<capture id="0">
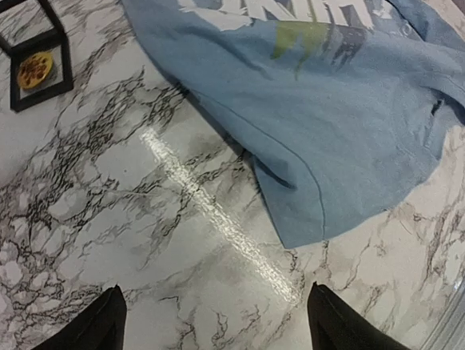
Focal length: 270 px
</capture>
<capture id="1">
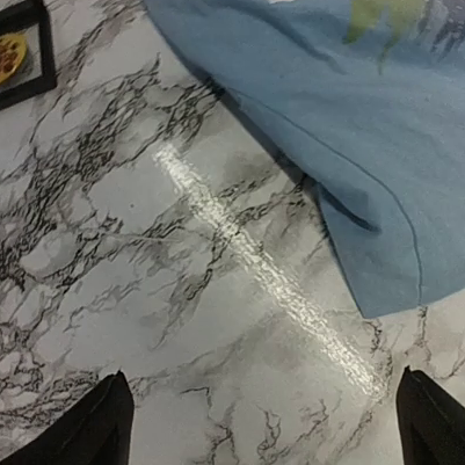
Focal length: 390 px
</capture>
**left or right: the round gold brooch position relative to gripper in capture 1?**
Left

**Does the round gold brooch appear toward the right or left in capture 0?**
Left

